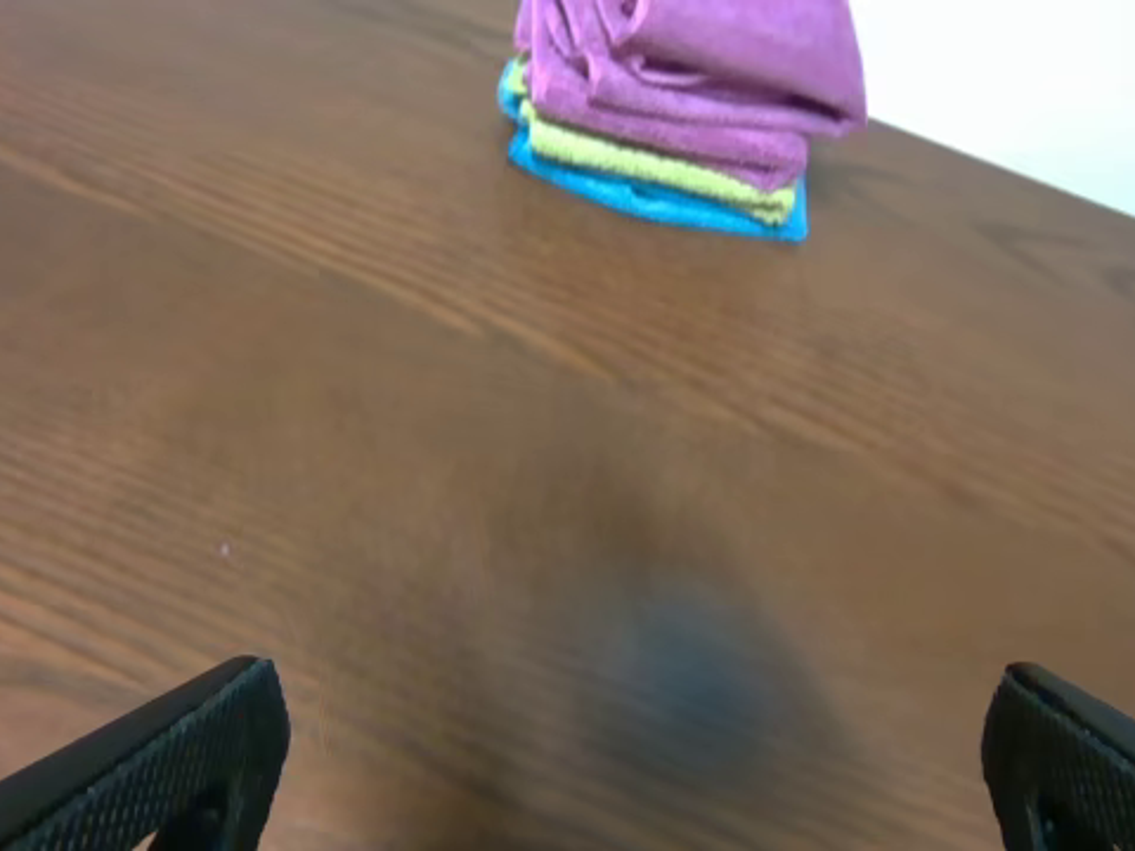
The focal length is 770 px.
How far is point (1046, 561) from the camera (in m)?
0.338
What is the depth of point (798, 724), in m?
0.263
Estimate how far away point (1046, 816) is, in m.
0.083
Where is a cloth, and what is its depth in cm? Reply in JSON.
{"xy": [566, 145], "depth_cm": 39.8}
